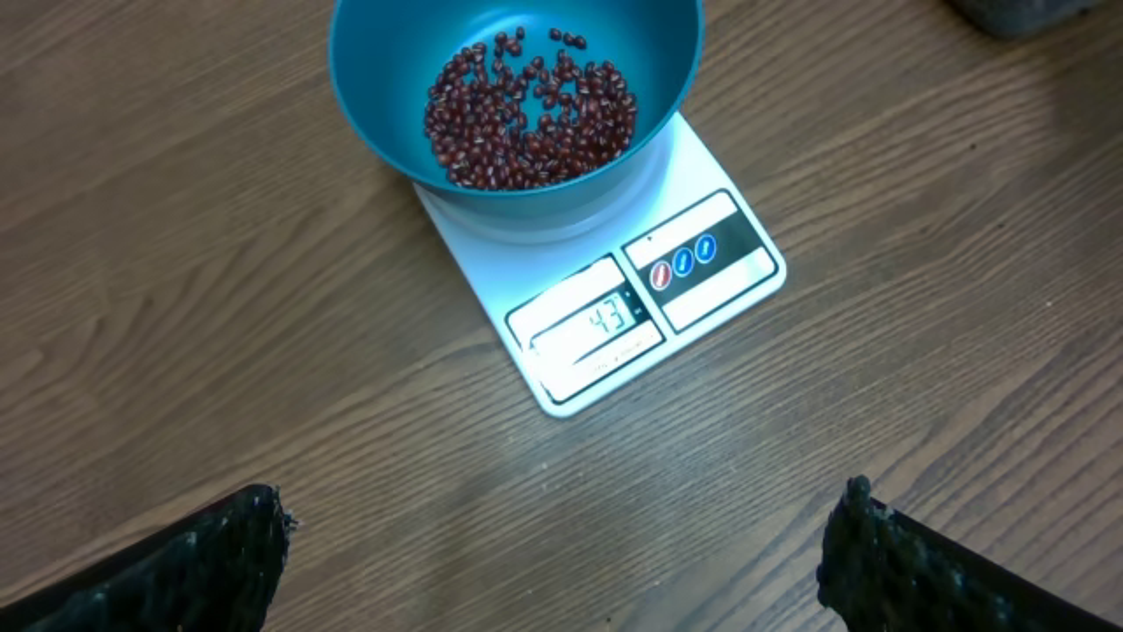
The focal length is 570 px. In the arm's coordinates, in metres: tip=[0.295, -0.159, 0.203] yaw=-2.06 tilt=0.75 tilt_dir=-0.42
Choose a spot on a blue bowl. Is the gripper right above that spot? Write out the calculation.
Blue bowl: at (395, 37)
Where the gripper would land: (583, 499)
Offset right in the image ≈ -0.096 m
Offset up in the image ≈ 0.224 m
Image right, in the arm's axes = (cos(yaw), sin(yaw)) = (cos(-2.06), sin(-2.06)) = (-0.470, -0.883)
Image up, in the arm's axes = (-sin(yaw), cos(yaw)) = (0.883, -0.470)
Move = offset right × image right + offset up × image up = -0.096 × (-0.470, -0.883) + 0.224 × (0.883, -0.470) = (0.243, -0.021) m
Target = tip + move = (0.295, -0.159) + (0.243, -0.021) = (0.538, -0.180) m
Distance to move = √(0.243² + (-0.021)²) = 0.244 m
Lined up (within 0.02 m)? 0.244 ≥ 0.02, so no
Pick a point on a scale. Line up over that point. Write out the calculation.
Scale: at (606, 283)
Where the gripper would land: (583, 499)
Offset right in the image ≈ 0.011 m
Offset up in the image ≈ 0.110 m
Image right, in the arm's axes = (cos(yaw), sin(yaw)) = (cos(-2.06), sin(-2.06)) = (-0.470, -0.883)
Image up, in the arm's axes = (-sin(yaw), cos(yaw)) = (0.883, -0.470)
Move = offset right × image right + offset up × image up = 0.011 × (-0.470, -0.883) + 0.110 × (0.883, -0.470) = (0.092, -0.061) m
Target = tip + move = (0.295, -0.159) + (0.092, -0.061) = (0.387, -0.220) m
Distance to move = √(0.092² + (-0.061)²) = 0.110 m
Already lined up (within 0.02 m)? 0.110 ≥ 0.02, so no
